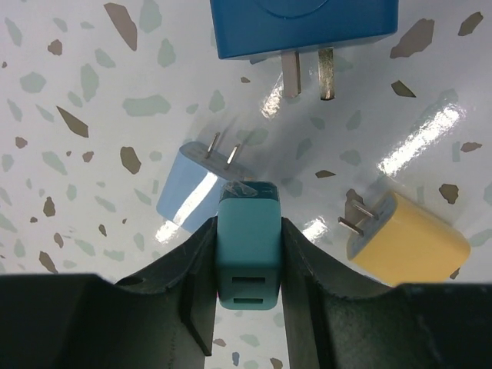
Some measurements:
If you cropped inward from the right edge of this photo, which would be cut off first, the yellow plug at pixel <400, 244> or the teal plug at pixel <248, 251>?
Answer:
The yellow plug.
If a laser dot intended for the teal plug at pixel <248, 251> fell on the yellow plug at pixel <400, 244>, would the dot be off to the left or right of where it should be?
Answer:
Right.
